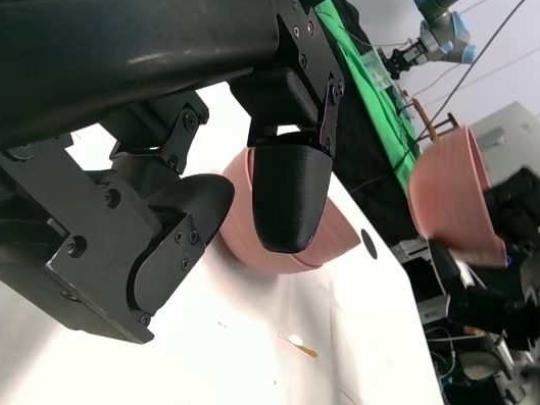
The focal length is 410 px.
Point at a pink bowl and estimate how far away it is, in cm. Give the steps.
Pixel: (447, 183)
Opposite edges: (435, 143), (466, 261)
Apparent size = sqrt((466 - 435)^2 + (261 - 143)^2) = 122 px
Actual size: about 10.0 cm
Depth = focal length * actual size / apparent size = 410 * 10.0 / 122 = 33.6 cm
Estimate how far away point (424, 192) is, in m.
0.33
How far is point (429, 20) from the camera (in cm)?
144.7
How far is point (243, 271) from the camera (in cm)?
33.8
